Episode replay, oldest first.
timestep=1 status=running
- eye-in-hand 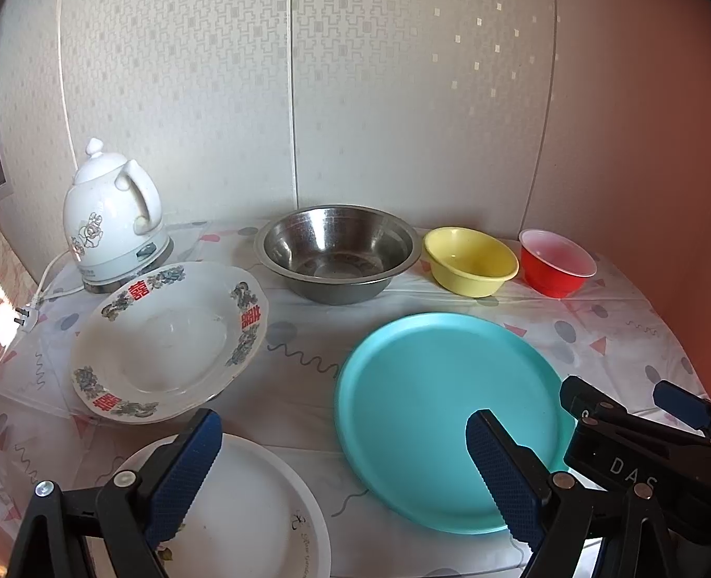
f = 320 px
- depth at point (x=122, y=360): 242 mm
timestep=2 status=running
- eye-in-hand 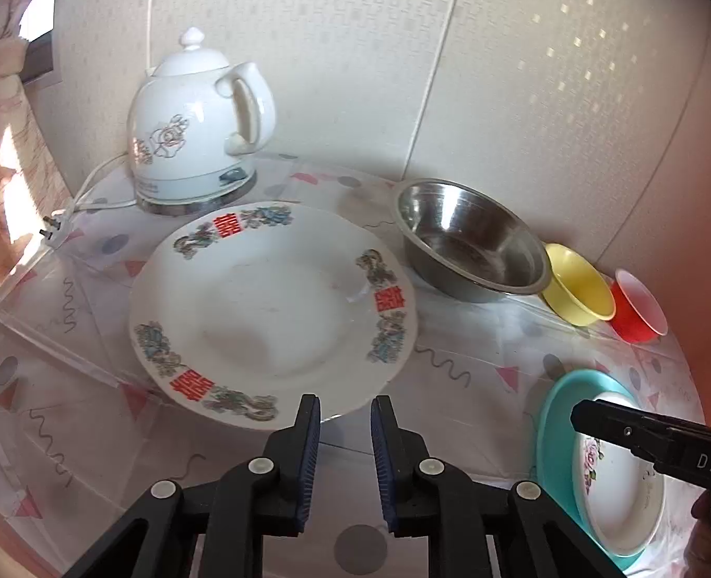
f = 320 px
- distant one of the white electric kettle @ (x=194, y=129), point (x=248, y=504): the white electric kettle @ (x=194, y=129)
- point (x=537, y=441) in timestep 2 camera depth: 192 mm
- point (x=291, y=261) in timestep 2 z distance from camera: 269 mm
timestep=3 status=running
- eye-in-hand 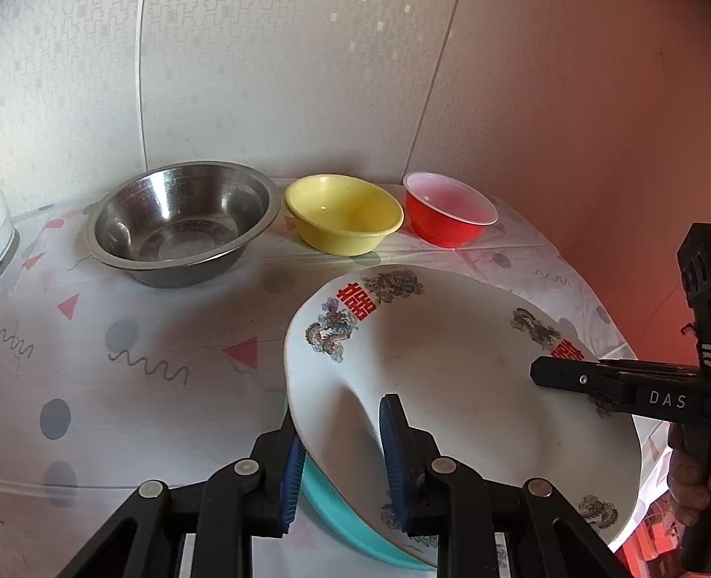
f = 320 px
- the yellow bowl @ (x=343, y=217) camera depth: 351 mm
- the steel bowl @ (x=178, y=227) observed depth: 290 mm
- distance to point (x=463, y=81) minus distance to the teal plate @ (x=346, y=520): 267 mm
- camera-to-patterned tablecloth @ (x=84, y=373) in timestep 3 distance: 162 mm
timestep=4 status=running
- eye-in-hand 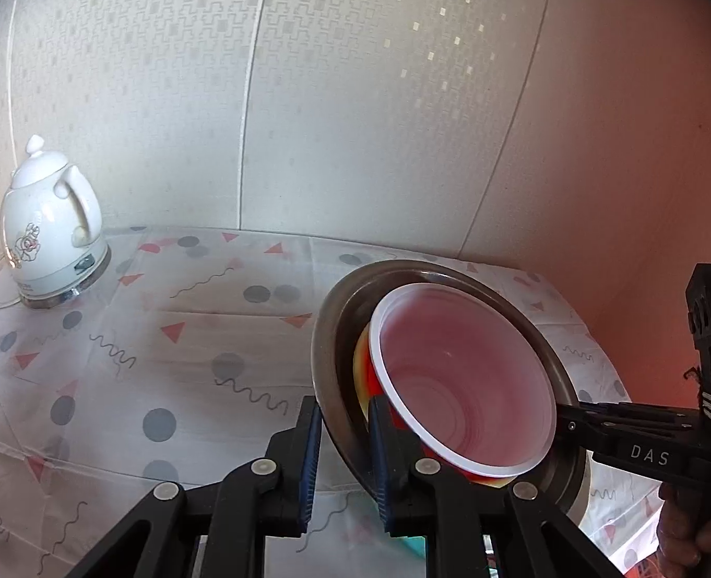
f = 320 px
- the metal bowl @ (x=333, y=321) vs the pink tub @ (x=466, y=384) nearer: the metal bowl
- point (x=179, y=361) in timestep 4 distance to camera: 260 mm
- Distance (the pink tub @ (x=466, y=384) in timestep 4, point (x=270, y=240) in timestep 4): 346 mm
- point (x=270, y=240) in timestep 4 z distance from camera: 447 mm
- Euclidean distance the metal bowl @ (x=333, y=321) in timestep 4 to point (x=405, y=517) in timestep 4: 96 mm
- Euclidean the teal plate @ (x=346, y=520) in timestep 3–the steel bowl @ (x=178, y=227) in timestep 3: 300 mm
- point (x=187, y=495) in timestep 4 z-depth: 62 mm
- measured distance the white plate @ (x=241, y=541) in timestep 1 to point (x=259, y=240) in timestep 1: 282 mm
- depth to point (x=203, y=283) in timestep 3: 244 mm
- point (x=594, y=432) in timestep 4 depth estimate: 117 mm
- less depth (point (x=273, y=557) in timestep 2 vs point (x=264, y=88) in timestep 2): point (x=273, y=557) in timestep 2
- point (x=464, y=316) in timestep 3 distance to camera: 202 mm
